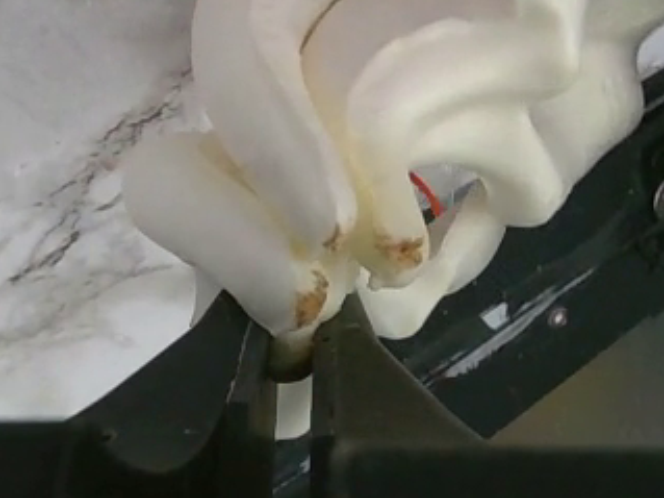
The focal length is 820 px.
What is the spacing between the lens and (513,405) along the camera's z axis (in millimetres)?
469

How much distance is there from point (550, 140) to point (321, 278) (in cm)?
5.4

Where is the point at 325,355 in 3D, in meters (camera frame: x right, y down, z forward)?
(-0.001, 0.013, 0.101)

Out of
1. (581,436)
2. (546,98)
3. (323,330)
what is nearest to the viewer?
(323,330)

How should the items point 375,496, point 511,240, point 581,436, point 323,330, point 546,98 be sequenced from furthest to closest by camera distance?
point 581,436 → point 511,240 → point 546,98 → point 323,330 → point 375,496

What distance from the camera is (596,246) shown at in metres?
0.459

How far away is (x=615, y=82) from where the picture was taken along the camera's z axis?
0.149 metres

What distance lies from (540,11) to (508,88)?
1.3 centimetres

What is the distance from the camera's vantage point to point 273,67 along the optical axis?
0.120m

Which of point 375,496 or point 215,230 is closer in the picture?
point 375,496

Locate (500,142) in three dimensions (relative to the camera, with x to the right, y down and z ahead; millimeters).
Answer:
(28, -18, 135)

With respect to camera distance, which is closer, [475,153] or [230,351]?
[230,351]

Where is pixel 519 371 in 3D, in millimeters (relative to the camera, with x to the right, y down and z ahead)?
(105, 68, 462)

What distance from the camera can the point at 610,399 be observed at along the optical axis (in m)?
0.516

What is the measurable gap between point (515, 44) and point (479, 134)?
0.016 metres

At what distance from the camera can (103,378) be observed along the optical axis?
336 mm

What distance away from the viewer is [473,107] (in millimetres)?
129

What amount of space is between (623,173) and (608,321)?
92mm

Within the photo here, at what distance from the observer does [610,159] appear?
1.452 ft

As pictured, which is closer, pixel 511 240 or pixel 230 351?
pixel 230 351

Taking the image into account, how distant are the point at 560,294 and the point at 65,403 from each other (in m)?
0.269

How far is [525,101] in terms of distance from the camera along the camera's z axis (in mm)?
133

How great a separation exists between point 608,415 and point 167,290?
1.035 feet
